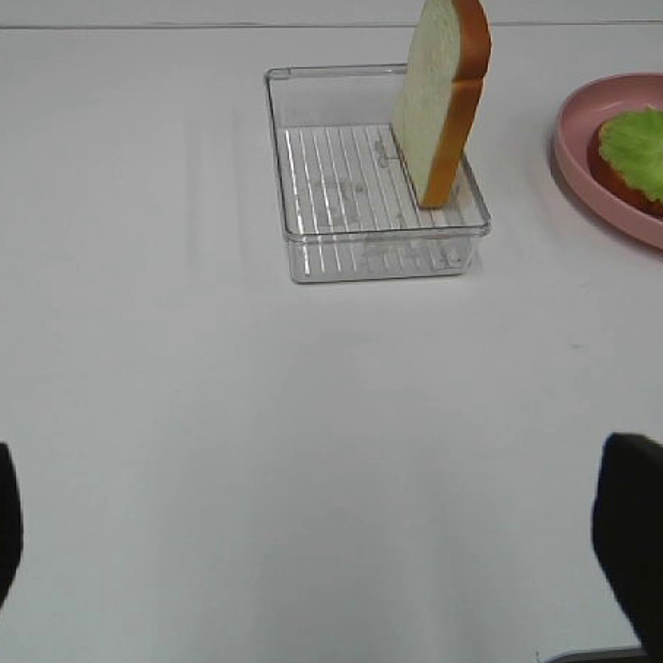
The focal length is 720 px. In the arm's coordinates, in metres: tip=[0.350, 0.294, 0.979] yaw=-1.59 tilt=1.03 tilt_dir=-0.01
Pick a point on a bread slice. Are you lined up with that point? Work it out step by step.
Bread slice: at (450, 47)
Spot straight below the gripper: below the picture
Error right in the picture ≈ 0.094 m
Error up in the picture ≈ 0.359 m
Picture right, in the arm's axes = (cos(yaw), sin(yaw)) = (cos(-1.59), sin(-1.59)) = (-0.019, -1.000)
Picture up, in the arm's axes = (-sin(yaw), cos(yaw)) = (1.000, -0.019)
Move = error right × picture right + error up × picture up = 0.094 × (-0.019, -1.000) + 0.359 × (1.000, -0.019) = (0.357, -0.101) m
New position = tip + move = (0.350, 0.294) + (0.357, -0.101) = (0.707, 0.193) m
Distance to move = √(0.357² + (-0.101)²) = 0.371 m
Lined up (within 0.02 m)? 0.371 ≥ 0.02, so no
